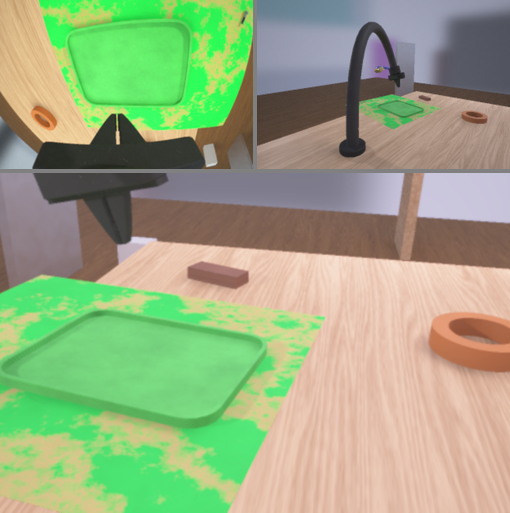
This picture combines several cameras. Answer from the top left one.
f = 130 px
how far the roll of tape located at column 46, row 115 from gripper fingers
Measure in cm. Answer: 36.0 cm
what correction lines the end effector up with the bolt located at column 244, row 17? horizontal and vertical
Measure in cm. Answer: 23.6 cm right; 15.0 cm up
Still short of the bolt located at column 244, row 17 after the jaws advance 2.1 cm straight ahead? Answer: Yes
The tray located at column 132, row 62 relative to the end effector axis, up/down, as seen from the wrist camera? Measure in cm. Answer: 2.7 cm up
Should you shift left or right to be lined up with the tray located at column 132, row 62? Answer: Right
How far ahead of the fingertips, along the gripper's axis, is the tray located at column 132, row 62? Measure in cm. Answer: 12.1 cm
